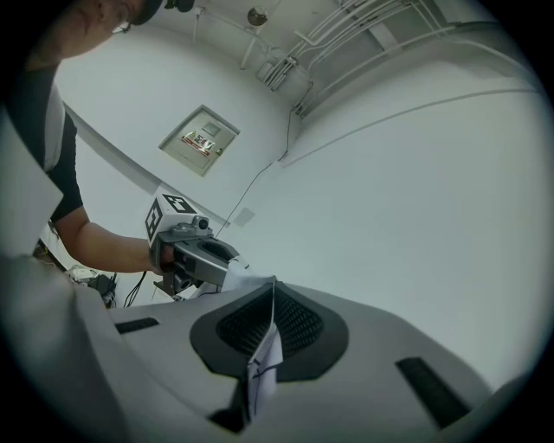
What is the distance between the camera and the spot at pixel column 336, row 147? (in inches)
23.3 in
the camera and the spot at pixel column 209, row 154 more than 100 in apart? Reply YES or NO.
NO
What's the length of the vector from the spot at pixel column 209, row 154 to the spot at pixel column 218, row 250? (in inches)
42.9 in
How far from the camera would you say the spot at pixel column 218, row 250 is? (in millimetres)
202 mm
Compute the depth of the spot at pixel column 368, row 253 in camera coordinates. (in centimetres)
25.9 cm
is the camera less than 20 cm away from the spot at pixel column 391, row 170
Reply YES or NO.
NO
